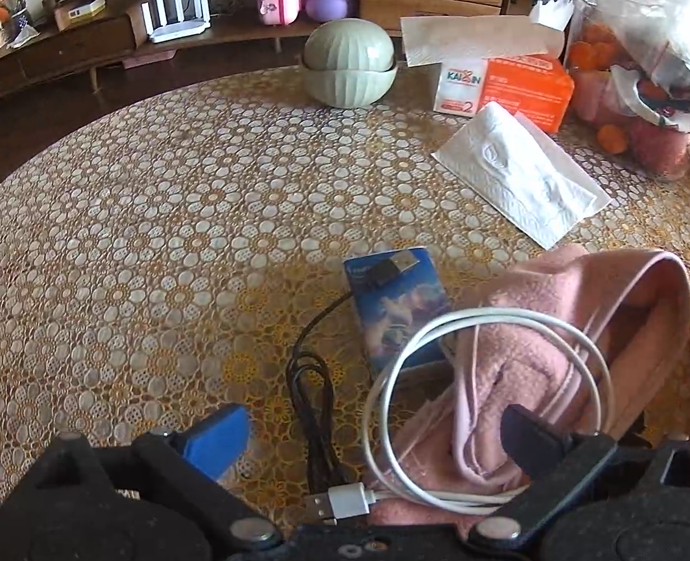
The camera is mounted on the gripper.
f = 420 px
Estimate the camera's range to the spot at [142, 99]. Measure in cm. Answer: Roughly 126.2 centimetres from the viewpoint.
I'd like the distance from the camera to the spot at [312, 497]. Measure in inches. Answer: Its depth is about 6.6 inches.
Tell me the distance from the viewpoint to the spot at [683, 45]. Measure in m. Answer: It's 0.202 metres away.
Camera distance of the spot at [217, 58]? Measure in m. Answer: I'd estimate 1.391 metres.
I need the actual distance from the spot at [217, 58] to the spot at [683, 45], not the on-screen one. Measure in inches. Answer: roughly 61.2 inches
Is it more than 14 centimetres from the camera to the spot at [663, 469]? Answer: no
